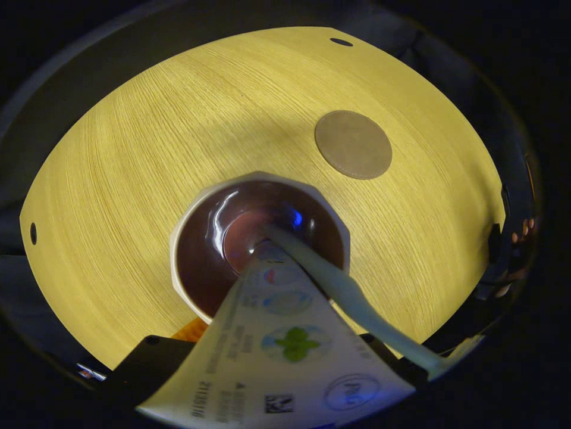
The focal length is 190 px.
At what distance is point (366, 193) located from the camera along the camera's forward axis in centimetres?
22.4

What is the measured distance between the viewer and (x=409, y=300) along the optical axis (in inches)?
9.61

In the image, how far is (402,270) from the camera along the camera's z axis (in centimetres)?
23.7

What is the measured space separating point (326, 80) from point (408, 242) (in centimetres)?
30.0

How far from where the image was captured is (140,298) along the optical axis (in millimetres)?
187

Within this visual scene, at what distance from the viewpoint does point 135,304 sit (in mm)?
186

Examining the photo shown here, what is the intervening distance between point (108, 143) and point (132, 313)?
30.9 centimetres

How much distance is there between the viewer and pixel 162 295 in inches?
7.58

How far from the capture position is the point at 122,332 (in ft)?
0.583

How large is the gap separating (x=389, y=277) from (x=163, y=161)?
1.159ft

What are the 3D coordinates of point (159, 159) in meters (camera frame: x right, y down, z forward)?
(-0.155, -0.080, 0.191)

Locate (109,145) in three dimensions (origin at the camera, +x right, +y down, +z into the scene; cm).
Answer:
(-26.0, -12.6, 17.6)

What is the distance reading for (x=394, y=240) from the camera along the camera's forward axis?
0.232m

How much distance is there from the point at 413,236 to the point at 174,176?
340mm

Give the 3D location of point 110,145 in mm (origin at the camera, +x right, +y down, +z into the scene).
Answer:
(-259, -125, 176)

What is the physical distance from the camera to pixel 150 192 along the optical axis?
0.625 ft
